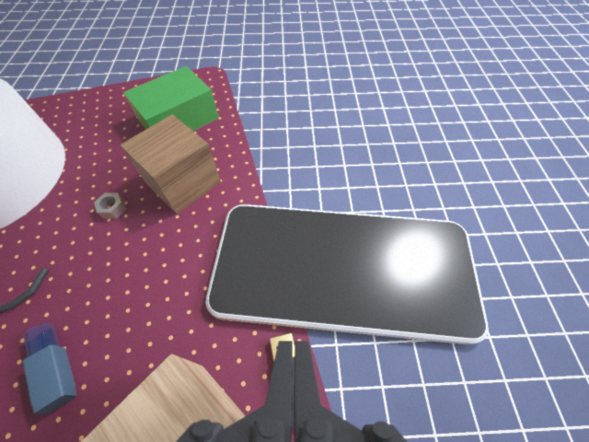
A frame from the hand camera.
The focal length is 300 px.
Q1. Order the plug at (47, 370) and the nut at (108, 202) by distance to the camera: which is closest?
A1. Depth-wise, of the plug at (47, 370) and the nut at (108, 202), the nearer is the plug.

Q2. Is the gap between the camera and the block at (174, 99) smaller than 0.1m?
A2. no

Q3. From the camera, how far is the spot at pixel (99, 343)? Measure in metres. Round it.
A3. In camera coordinates, the spot at pixel (99, 343) has a depth of 0.17m.

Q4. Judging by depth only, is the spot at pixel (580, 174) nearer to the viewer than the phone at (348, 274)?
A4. no

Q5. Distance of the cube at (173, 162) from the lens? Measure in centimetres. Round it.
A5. The z-distance from the camera to the cube at (173, 162) is 18cm.

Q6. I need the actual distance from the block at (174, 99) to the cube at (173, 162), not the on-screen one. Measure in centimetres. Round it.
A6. The Euclidean distance from the block at (174, 99) to the cube at (173, 162) measures 8cm.

